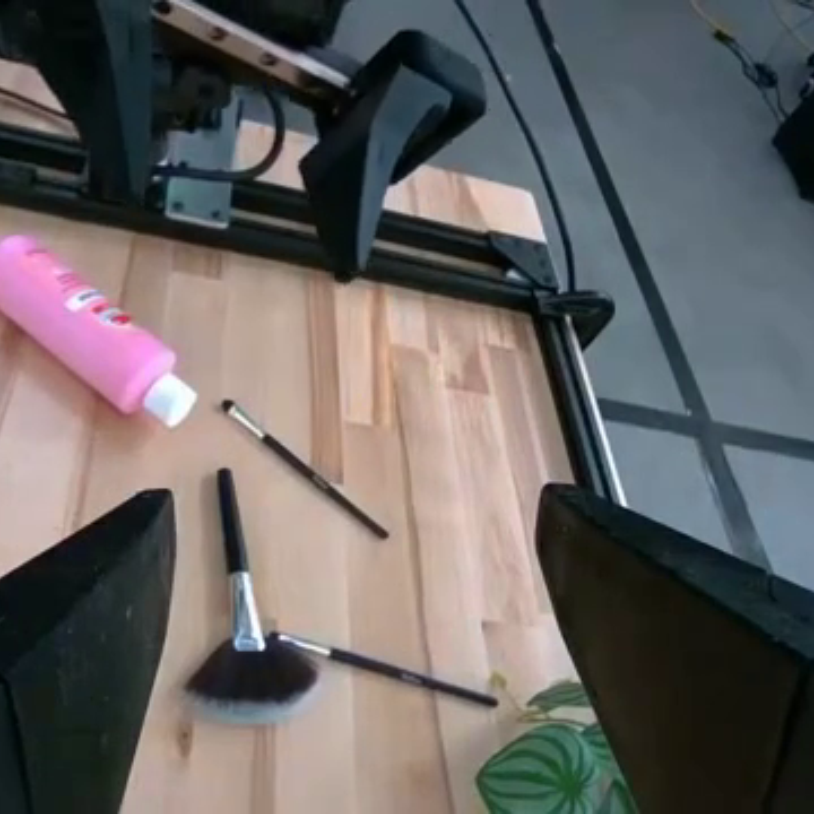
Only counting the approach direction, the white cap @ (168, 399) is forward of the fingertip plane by 33 centimeters.
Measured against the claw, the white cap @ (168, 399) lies left.
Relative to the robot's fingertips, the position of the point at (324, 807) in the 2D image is lower.
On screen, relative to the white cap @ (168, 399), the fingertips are lower.
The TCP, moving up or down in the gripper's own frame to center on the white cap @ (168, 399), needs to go 10 centimeters down.
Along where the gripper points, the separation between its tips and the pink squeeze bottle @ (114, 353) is 34 centimeters.
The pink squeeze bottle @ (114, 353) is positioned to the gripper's left.
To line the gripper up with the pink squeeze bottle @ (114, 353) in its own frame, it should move 13 centimeters to the left and 8 centimeters down.
